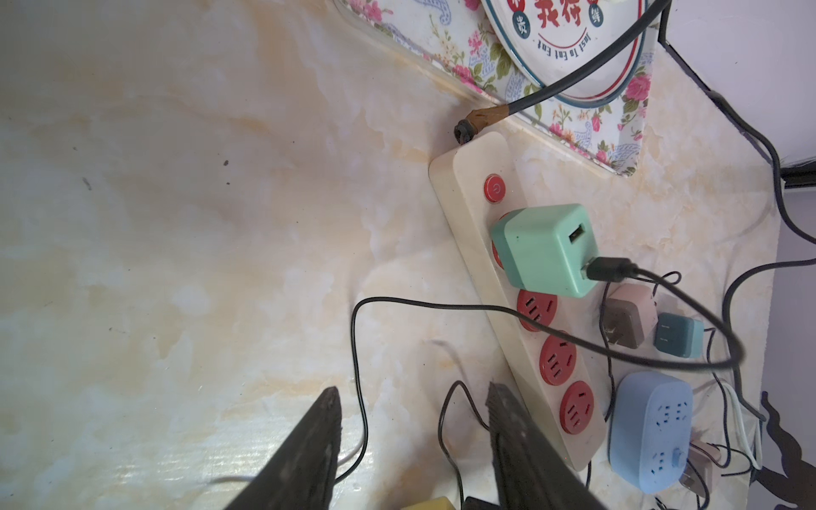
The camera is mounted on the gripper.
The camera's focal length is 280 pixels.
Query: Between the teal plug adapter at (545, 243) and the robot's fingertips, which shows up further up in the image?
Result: the teal plug adapter at (545, 243)
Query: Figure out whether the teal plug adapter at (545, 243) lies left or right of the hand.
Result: right
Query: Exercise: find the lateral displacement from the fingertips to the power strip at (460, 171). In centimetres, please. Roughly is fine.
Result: right by 3 centimetres
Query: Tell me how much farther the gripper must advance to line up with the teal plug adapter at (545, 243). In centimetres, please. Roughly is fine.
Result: ~7 centimetres
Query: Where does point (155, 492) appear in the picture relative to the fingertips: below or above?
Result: below
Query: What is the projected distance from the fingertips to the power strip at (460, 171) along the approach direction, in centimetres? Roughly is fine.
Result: ~11 centimetres
